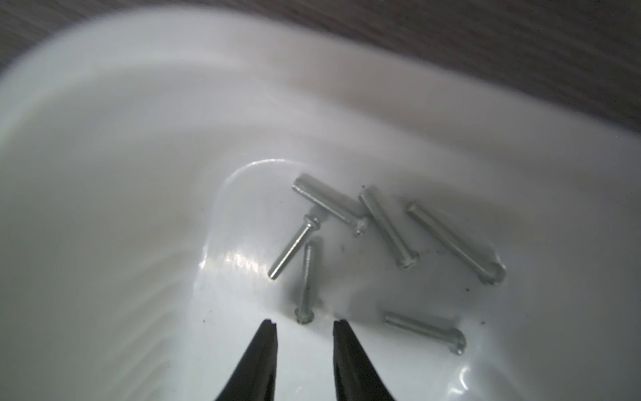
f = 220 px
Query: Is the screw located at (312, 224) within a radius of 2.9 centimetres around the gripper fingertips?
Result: Nope.
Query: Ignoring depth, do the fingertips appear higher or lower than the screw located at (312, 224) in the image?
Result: Lower.
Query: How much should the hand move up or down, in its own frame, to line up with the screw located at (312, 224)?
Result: 3.8 centimetres up.
